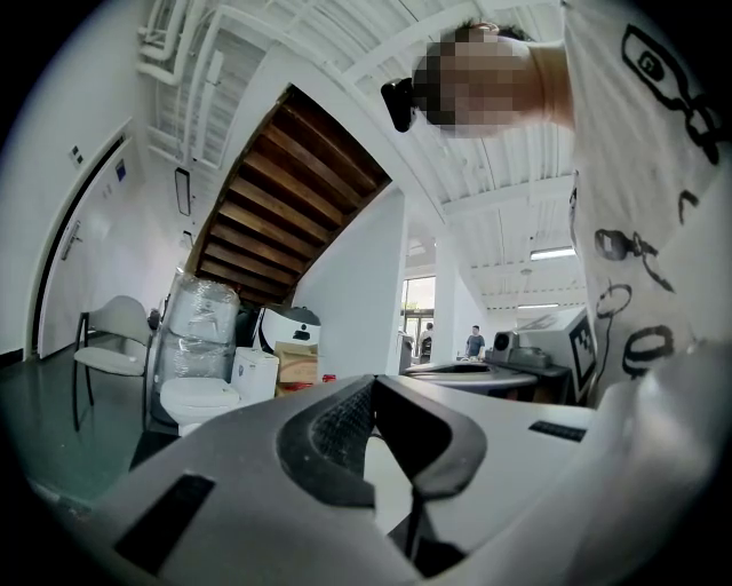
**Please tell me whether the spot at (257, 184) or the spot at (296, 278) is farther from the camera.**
The spot at (296, 278).

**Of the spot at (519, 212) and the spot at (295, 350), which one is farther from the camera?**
The spot at (519, 212).

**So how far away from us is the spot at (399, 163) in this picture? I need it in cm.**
Approx. 130 cm.

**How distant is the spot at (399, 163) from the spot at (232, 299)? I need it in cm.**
Approx. 180 cm.

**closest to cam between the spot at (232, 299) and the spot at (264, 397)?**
The spot at (264, 397).

